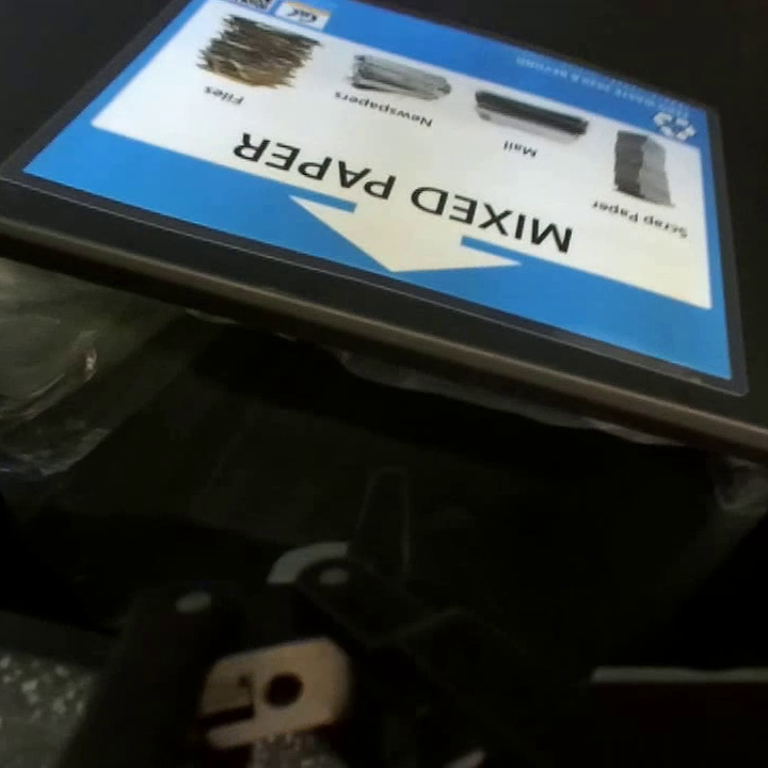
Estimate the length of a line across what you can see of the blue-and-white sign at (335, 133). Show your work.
Actual size: about 28.5 cm
Opposite edges: (120, 71), (727, 247)
Size in the image = sqrt((727 - 120)^2 + (247 - 71)^2) = 632 px
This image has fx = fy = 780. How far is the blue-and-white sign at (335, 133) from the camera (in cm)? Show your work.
Distance from the camera = focal length * actual size / size in the image = 780 * 28.5 / 632 = 35.2 cm
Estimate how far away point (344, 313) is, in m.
0.286
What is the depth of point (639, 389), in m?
0.298
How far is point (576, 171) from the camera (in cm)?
37.9
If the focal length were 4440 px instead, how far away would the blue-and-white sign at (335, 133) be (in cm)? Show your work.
Distance from the camera = focal length * actual size / size in the image = 4440 * 28.5 / 632 = 200.2 cm
